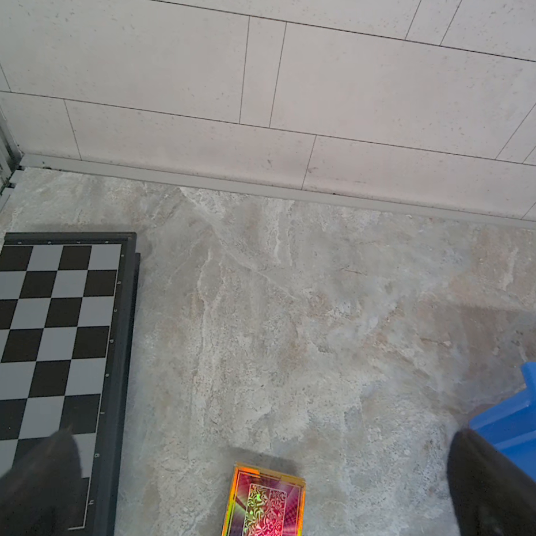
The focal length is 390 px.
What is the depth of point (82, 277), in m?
0.362
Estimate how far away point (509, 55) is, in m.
0.377
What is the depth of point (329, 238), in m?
0.467
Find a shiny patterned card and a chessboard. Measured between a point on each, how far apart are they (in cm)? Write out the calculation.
Shiny patterned card: at (263, 519), depth ≈ 28.8 cm
Chessboard: at (41, 383), depth ≈ 30.5 cm
Gap in the image plane ≈ 19.7 cm
Depth gap = 30.5 - 28.8 = 1.7 cm
Distance = √(gap in the image plane² + depth gap²) = √(19.7² + 1.7²) = 19.8 cm
